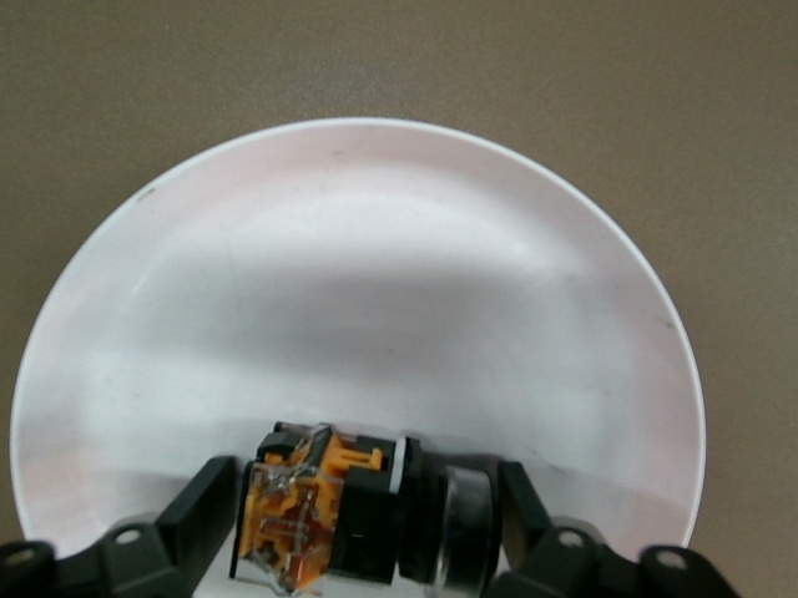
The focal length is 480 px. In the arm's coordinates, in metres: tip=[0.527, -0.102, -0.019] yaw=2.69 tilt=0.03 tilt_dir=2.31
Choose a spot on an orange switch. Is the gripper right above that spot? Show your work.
Orange switch: at (338, 518)
Where the gripper would land: (370, 476)
Error right in the picture ≈ -0.007 m
Error up in the picture ≈ 0.012 m (measured in the arm's xy plane; from this camera angle, the point appears below the landing spot)
Picture right, in the arm's axes = (cos(yaw), sin(yaw)) = (cos(2.69), sin(2.69)) = (-0.900, 0.436)
Picture up, in the arm's axes = (-sin(yaw), cos(yaw)) = (-0.436, -0.900)
Move = error right * picture right + error up * picture up = -0.007 * (-0.900, 0.436) + 0.012 * (-0.436, -0.900) = (0.001, -0.014) m
New position = tip + move = (0.527, -0.102) + (0.001, -0.014) = (0.528, -0.116) m
Distance to move = sqrt(0.001^2 + (-0.014)^2) = 0.014 m
Lined up (within 0.02 m)? 0.014 < 0.02, so yes
